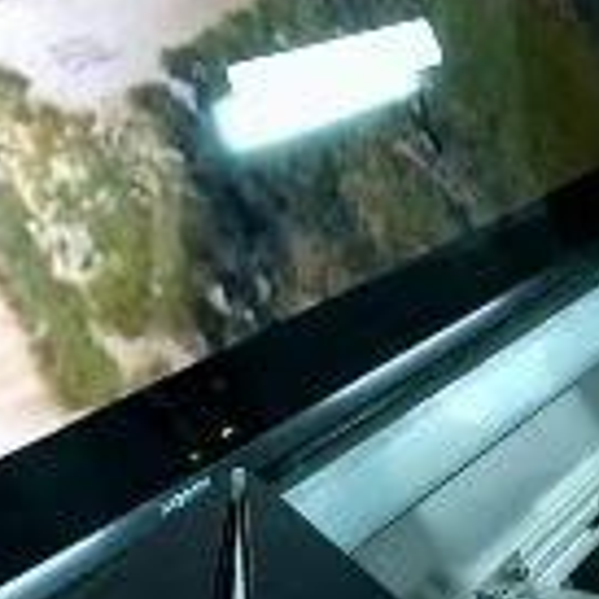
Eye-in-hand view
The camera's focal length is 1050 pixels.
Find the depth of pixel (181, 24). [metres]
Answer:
Somewhere near 0.501 meters.
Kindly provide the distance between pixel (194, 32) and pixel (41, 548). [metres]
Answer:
roughly 0.255 meters
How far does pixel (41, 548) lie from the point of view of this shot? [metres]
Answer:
0.389 meters from the camera.
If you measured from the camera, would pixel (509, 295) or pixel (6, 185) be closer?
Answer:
Going with pixel (6, 185).
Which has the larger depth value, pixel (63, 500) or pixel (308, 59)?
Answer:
Looks like pixel (308, 59).
